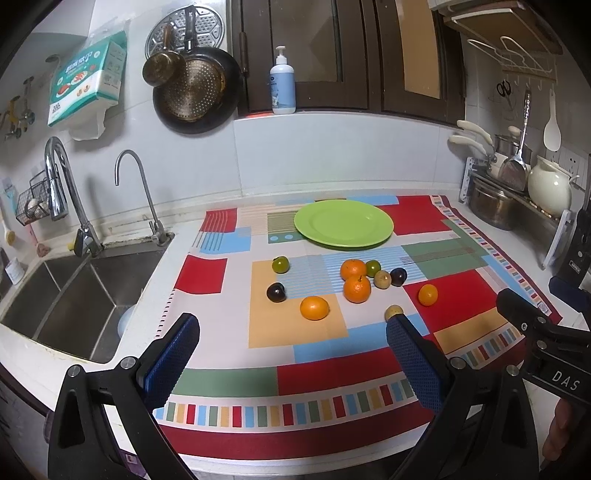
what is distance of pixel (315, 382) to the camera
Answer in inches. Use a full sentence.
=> In this image, the depth of pixel (315, 382) is roughly 8.5 inches.
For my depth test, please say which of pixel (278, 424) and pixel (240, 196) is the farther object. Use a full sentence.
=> From the camera's viewpoint, the farther of pixel (278, 424) and pixel (240, 196) is pixel (240, 196).
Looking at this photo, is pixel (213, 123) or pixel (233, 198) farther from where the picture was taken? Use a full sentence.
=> Of pixel (213, 123) and pixel (233, 198), the camera is farther from pixel (233, 198).
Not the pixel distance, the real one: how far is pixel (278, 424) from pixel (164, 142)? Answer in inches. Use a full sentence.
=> Measured point to point, pixel (278, 424) and pixel (164, 142) are 24.1 inches apart.
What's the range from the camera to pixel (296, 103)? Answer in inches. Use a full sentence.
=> In this image, the depth of pixel (296, 103) is roughly 19.9 inches.
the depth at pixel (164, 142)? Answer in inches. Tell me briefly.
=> The depth at pixel (164, 142) is 18.1 inches.
